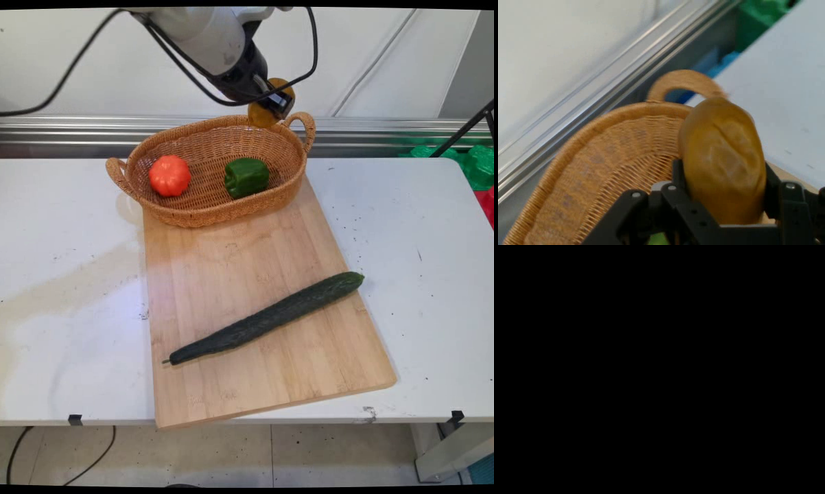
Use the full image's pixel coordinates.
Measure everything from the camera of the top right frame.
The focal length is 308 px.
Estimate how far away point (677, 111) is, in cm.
38.7
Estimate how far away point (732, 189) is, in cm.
14.5
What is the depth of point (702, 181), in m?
0.15
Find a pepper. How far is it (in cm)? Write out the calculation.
Pixel: (723, 160)
Edge pixels: (684, 171), (762, 152)
Span in the image = sqrt((762 - 684)^2 + (171 - 152)^2) = 80 px
Real span: about 4.0 cm
Depth = focal length * real span / span in the image = 308 * 4.0 / 80 = 15.4 cm
